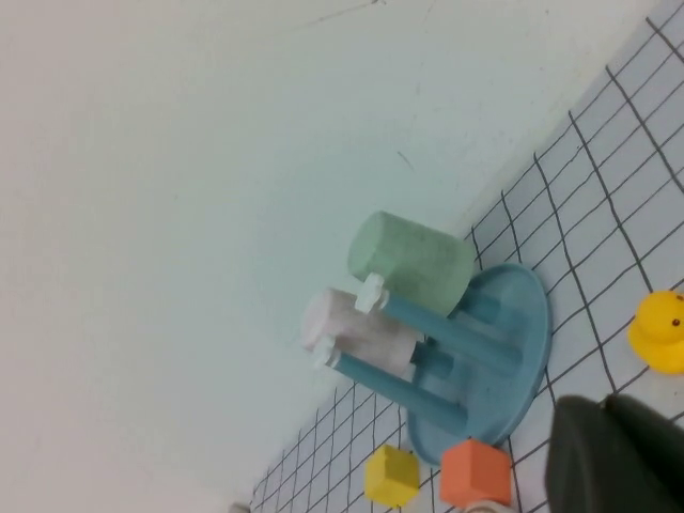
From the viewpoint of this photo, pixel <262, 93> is 19in away.
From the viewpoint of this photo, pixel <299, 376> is 26in away.
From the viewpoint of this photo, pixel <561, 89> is 19in away.
